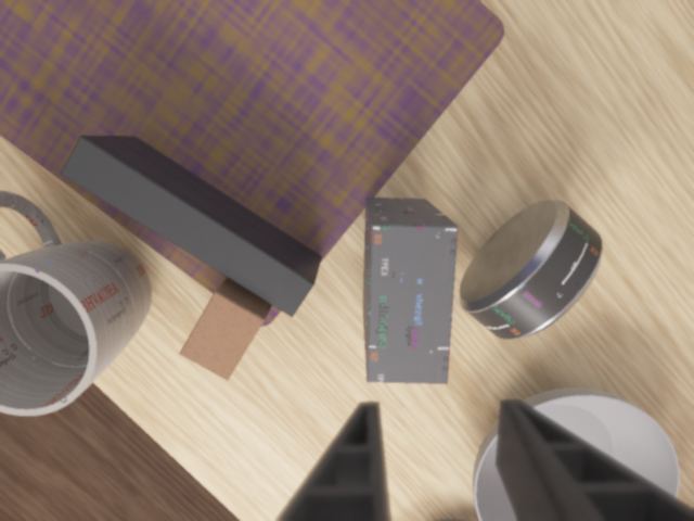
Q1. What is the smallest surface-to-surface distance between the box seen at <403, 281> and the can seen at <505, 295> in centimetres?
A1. 1.9cm

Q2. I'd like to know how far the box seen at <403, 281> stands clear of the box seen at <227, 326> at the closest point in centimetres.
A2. 5.4cm

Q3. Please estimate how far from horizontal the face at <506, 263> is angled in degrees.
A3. 90°

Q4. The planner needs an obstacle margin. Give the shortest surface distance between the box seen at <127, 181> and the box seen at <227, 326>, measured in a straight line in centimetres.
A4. 0.6cm

